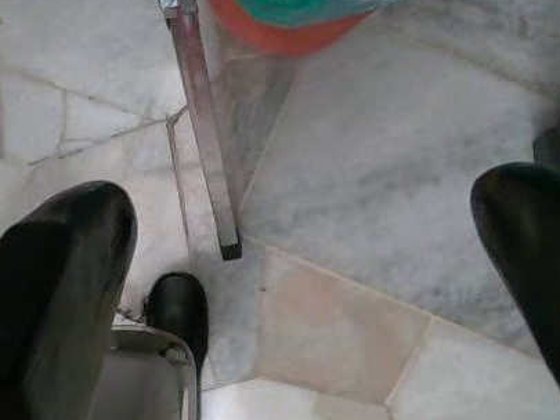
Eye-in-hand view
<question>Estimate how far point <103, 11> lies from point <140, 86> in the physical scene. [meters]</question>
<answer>0.097 m.</answer>
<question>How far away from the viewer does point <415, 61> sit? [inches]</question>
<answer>25.7 in.</answer>
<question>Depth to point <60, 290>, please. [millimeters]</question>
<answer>62 mm.</answer>
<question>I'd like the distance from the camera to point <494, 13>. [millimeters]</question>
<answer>667 mm.</answer>
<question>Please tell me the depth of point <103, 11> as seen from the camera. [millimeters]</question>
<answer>616 mm.</answer>
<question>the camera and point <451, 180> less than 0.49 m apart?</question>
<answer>No.</answer>
